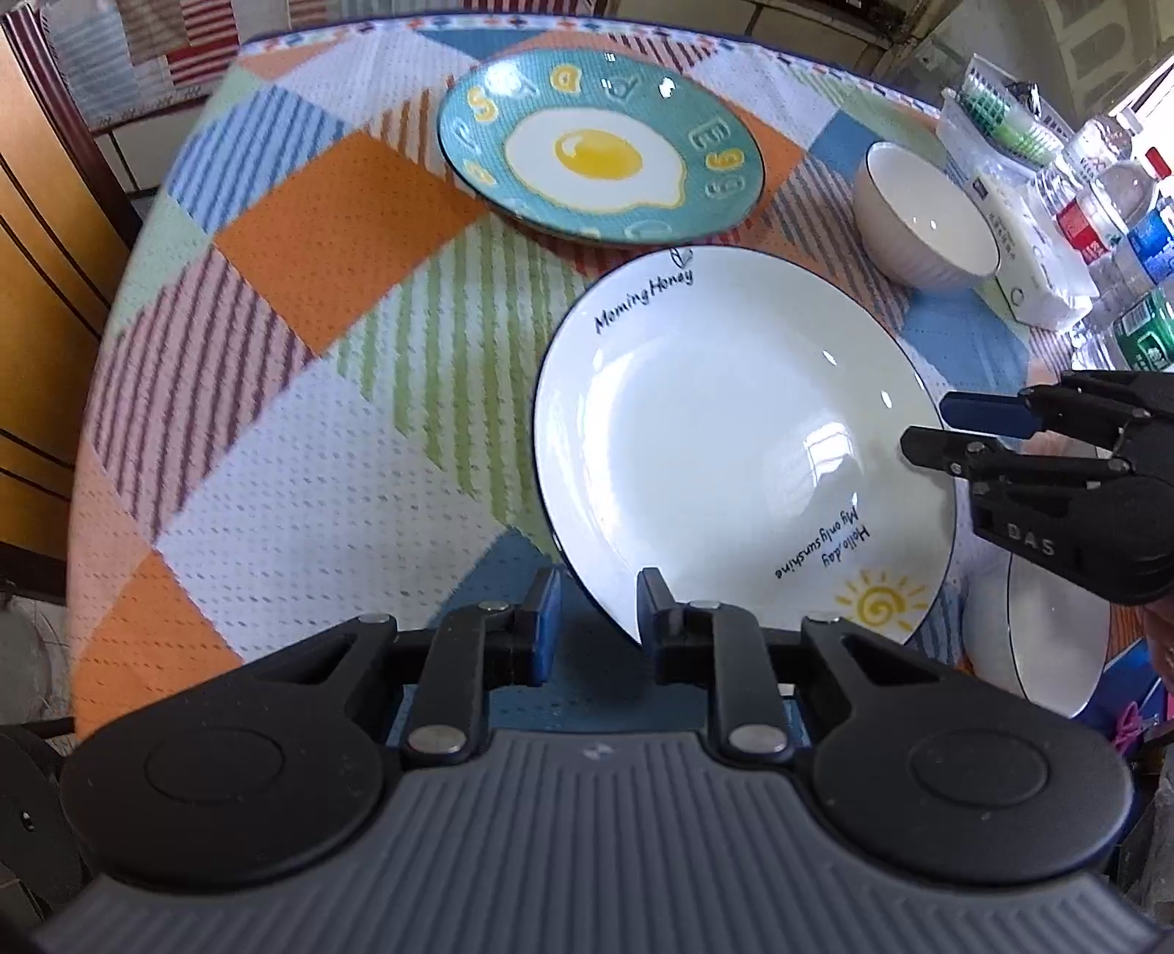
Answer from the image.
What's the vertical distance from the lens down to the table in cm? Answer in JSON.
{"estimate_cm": 22.4}

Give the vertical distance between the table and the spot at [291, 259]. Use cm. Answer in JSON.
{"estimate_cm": 0.0}

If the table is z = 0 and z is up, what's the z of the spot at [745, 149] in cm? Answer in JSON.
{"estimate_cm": 2.9}

